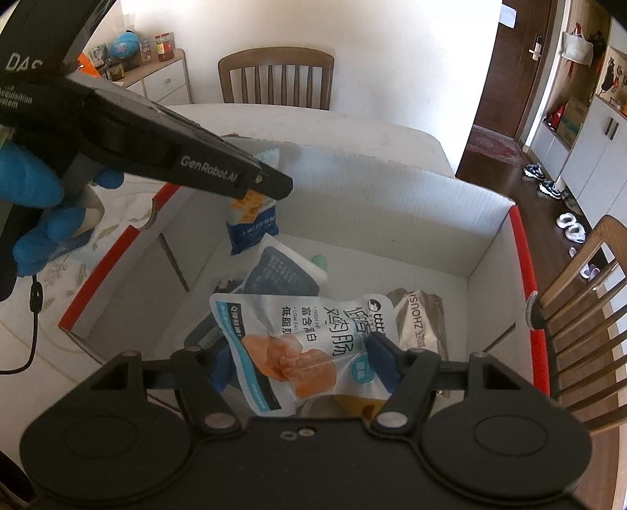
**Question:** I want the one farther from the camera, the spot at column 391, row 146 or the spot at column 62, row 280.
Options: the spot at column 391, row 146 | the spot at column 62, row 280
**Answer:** the spot at column 391, row 146

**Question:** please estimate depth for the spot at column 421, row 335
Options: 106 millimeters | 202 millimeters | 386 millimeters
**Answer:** 202 millimeters

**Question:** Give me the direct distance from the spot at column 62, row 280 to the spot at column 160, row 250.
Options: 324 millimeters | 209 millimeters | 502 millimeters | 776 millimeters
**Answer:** 209 millimeters

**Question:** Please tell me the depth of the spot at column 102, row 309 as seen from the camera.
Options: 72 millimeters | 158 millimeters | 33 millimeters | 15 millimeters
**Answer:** 158 millimeters

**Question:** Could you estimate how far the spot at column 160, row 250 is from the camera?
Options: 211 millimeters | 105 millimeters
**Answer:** 211 millimeters

